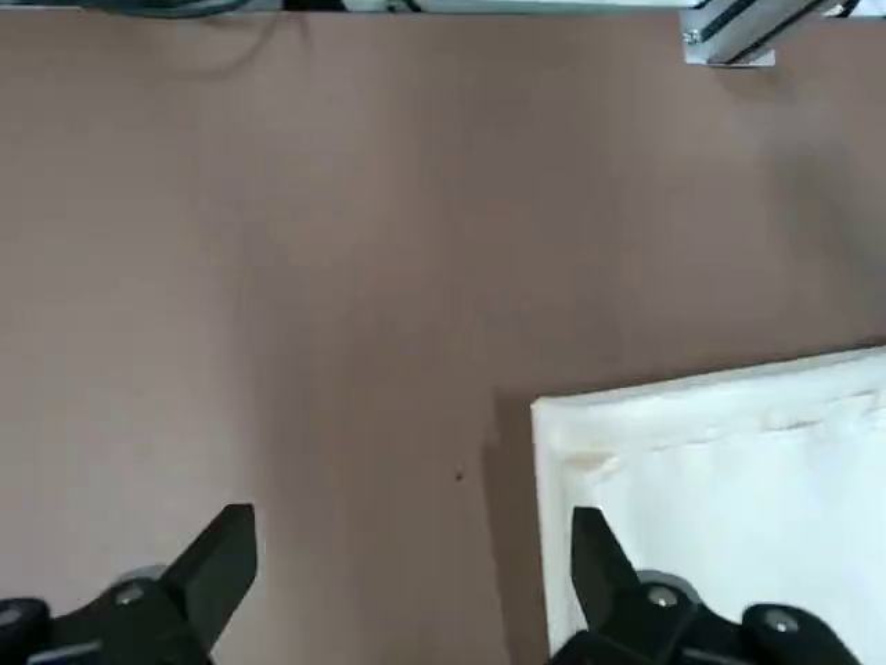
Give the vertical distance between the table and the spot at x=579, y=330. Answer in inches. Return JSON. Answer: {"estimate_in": 0.0}
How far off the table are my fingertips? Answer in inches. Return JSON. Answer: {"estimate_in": 7.2}
